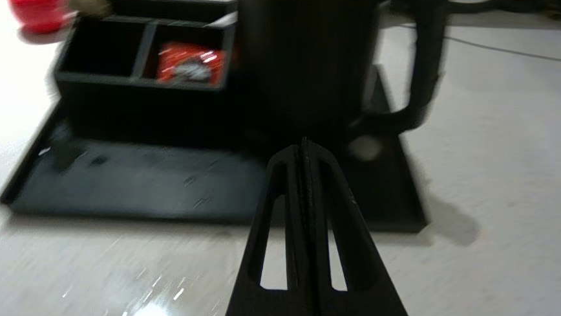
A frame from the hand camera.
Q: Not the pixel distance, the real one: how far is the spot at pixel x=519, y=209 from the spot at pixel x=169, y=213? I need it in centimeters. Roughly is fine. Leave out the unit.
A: 31
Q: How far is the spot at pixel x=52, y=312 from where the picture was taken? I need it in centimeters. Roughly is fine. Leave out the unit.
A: 28
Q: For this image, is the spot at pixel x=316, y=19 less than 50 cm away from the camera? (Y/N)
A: Y
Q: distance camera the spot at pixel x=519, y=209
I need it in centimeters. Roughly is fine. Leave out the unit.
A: 38
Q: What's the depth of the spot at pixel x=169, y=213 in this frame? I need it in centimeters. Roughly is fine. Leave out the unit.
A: 35
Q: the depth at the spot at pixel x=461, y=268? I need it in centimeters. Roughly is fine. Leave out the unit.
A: 33
